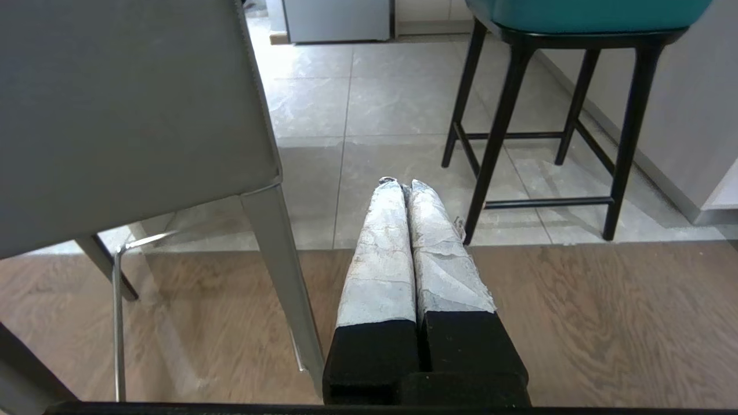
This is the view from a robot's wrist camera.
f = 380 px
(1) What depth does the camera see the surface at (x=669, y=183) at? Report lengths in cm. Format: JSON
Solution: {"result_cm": 109.3}
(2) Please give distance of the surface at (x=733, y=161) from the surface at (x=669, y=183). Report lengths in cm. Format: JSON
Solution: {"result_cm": 21.8}
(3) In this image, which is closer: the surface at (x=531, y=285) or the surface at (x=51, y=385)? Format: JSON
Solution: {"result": "surface at (x=51, y=385)"}
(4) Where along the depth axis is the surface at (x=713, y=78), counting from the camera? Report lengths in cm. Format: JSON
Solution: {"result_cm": 92.8}
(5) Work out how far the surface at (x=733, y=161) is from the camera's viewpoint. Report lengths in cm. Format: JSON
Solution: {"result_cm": 88.0}
